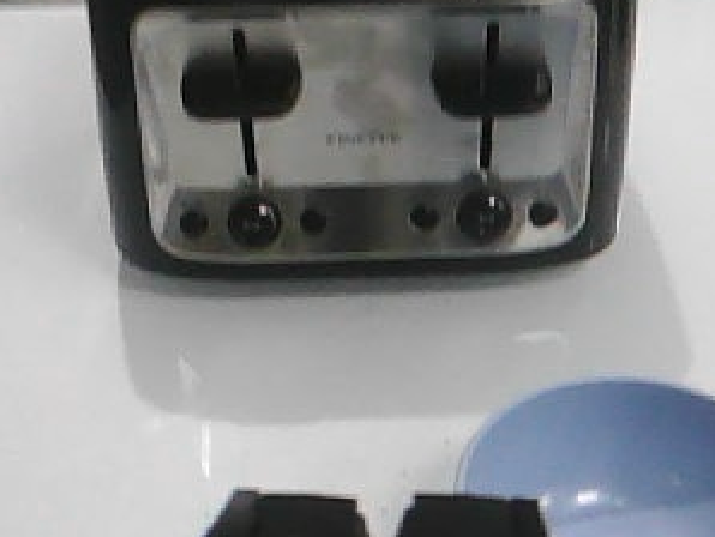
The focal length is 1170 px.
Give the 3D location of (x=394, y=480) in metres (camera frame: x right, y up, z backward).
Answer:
(0.016, -0.092, -0.508)

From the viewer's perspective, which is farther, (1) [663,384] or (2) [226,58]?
(2) [226,58]

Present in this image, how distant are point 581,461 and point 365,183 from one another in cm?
18.0

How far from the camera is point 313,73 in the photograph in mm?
540

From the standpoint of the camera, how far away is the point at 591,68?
54.2cm

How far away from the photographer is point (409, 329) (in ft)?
1.93

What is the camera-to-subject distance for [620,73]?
54.7 cm

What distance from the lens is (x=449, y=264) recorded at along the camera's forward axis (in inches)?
23.46

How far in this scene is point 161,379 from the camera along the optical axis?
56.3 centimetres

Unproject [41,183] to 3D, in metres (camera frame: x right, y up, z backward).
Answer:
(-0.185, 0.050, -0.701)

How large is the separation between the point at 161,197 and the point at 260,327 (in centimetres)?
8.0

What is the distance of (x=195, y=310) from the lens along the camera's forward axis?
605mm

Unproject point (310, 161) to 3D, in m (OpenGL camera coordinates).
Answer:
(-0.023, 0.051, -0.570)

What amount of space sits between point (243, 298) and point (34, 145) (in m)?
0.21

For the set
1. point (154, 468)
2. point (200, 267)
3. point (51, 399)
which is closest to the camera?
point (154, 468)

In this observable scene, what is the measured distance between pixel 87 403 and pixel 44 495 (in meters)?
0.06

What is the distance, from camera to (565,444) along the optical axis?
0.48 m

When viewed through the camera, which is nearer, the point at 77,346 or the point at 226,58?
the point at 226,58

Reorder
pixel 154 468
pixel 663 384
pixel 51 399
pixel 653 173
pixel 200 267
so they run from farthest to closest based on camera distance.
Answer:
pixel 653 173, pixel 200 267, pixel 51 399, pixel 154 468, pixel 663 384

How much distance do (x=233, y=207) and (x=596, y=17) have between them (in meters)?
0.19

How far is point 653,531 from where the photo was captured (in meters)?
0.47

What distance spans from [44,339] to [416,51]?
232 millimetres

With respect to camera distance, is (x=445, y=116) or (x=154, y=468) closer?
(x=154, y=468)
